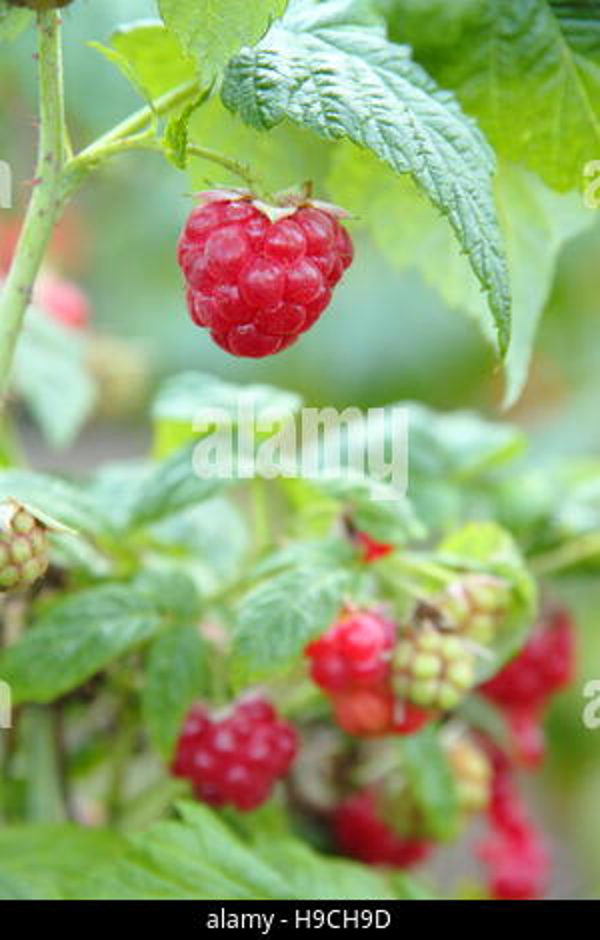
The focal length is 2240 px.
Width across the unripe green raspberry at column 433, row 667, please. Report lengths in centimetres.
1.4
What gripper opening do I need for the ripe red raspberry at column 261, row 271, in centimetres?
2.1
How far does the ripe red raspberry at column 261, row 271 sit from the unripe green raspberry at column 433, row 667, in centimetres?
7.9
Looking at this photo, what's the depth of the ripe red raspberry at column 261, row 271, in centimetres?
29.3
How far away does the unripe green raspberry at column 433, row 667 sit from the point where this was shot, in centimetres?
34.2
